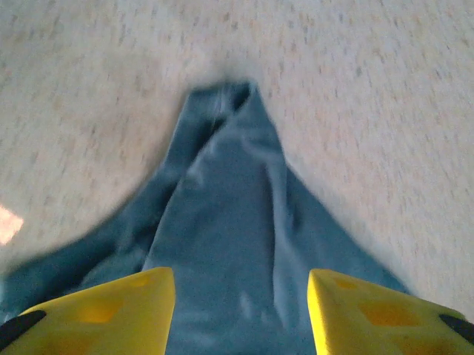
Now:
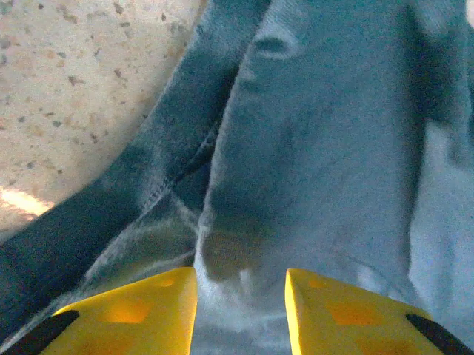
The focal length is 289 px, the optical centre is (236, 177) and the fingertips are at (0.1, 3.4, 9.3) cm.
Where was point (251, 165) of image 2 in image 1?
[176, 234]
